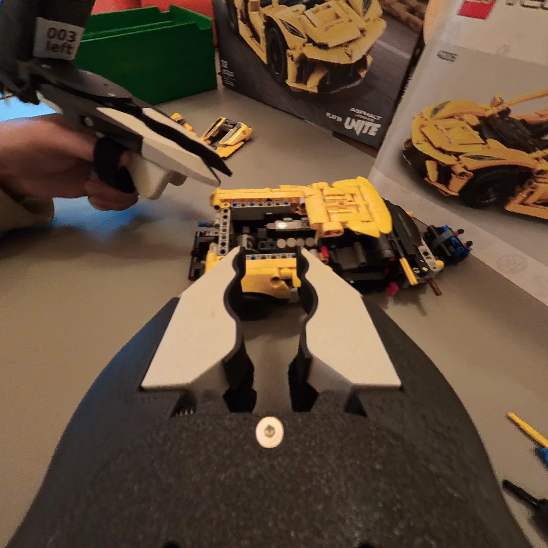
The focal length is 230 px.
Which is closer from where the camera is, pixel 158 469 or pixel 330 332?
pixel 158 469

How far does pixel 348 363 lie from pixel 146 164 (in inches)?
8.84

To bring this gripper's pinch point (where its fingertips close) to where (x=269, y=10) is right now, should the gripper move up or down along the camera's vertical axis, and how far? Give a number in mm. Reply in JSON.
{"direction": "up", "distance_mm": 380}

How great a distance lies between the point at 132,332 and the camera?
197 mm

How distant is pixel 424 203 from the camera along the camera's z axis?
0.838ft

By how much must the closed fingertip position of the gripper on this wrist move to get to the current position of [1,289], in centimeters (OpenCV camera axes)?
(-26.4, 3.0, 7.1)

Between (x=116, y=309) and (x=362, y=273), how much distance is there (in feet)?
0.745

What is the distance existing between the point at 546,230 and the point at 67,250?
45.9 cm

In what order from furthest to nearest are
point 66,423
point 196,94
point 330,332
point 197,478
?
1. point 196,94
2. point 66,423
3. point 330,332
4. point 197,478

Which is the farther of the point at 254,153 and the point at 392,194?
the point at 254,153

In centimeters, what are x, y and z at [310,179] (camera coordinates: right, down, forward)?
(5.1, -12.9, 31.6)

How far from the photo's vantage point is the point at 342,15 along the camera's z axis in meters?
0.287

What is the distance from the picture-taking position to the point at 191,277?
204 mm

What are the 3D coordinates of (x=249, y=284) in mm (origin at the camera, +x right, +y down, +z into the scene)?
(-18, 8, 168)

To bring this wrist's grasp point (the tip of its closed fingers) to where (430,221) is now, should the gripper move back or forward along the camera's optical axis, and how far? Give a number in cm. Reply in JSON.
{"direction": "forward", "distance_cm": 10.9}

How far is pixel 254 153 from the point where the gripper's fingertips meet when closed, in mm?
265

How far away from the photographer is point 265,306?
0.195m

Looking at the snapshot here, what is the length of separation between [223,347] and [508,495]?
0.201 metres

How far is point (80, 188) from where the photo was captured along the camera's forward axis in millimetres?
237

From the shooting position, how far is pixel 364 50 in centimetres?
29.2

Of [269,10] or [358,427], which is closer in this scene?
[358,427]

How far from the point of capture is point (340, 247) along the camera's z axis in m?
0.213

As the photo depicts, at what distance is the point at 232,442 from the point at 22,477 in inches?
7.90

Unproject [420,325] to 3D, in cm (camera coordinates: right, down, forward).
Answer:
(12.6, 4.4, 19.8)

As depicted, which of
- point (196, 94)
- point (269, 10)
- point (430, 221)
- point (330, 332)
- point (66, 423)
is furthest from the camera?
point (196, 94)

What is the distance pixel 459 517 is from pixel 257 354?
156 millimetres

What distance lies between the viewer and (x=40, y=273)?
233 mm
